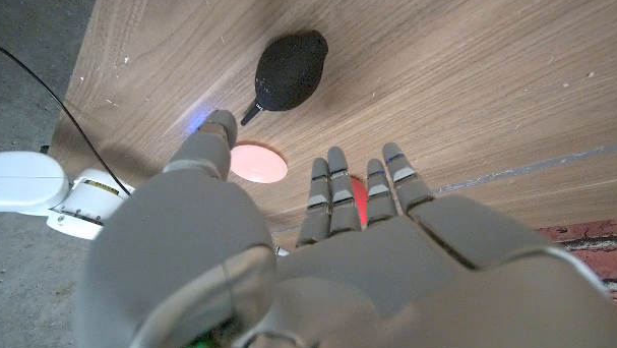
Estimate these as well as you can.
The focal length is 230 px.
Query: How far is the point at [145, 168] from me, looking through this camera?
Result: Estimated at 16.6 in.
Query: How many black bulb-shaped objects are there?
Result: There is one black bulb-shaped object.
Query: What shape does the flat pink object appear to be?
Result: The flat pink object looks oval.
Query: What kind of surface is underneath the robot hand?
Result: A wood-grain surface
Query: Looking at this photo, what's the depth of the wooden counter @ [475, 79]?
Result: Close to 9.0 in.
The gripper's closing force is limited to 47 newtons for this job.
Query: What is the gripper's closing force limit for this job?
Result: 47 newtons
